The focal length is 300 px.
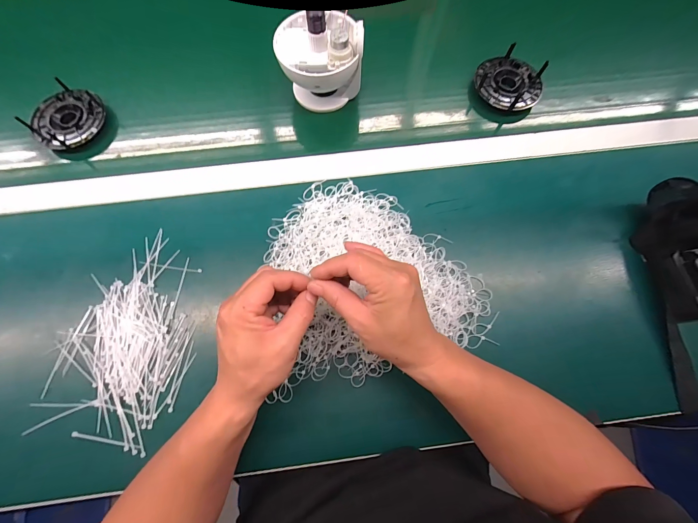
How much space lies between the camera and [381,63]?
99.3 cm

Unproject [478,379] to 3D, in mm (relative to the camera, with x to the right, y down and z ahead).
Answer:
(114, 105, 267)

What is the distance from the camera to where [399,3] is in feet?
2.84

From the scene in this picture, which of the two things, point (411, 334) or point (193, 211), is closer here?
point (411, 334)

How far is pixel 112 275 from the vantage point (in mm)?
384

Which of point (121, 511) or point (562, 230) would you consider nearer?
point (121, 511)

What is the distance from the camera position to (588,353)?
0.36 metres

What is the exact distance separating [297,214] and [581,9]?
2.011 ft

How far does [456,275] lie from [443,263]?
22mm

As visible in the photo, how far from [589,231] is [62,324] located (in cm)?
68.3

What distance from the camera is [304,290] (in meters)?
0.29

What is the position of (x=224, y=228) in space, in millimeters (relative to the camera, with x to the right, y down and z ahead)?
(-166, -44, 403)

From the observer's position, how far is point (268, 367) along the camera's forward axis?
0.825 ft

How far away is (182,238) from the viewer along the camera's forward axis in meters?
0.40

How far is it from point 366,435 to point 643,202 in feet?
1.46

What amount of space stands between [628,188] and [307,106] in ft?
1.52

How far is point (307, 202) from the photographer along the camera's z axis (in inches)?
15.96

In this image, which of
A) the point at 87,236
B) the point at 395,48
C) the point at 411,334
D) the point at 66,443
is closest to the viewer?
the point at 411,334

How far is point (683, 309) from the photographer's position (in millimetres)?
354

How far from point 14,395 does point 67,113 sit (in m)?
0.38

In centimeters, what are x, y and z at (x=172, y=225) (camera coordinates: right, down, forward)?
(-23.5, -4.8, 40.4)

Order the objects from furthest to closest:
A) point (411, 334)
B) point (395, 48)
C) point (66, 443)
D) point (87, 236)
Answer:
point (395, 48) → point (87, 236) → point (66, 443) → point (411, 334)
